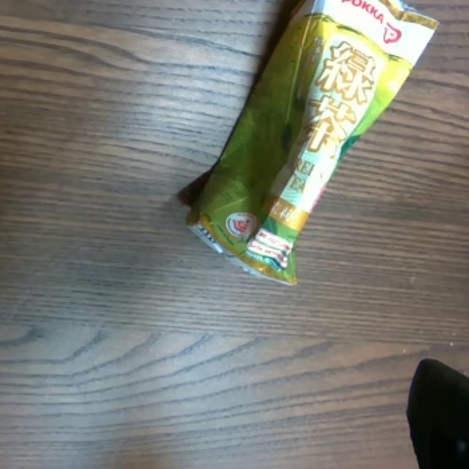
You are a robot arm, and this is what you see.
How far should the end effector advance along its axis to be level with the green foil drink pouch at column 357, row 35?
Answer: 11.9 centimeters
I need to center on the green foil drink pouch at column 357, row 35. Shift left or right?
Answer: right
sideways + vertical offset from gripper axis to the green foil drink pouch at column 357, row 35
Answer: 7.4 centimeters to the right / 6.6 centimeters up
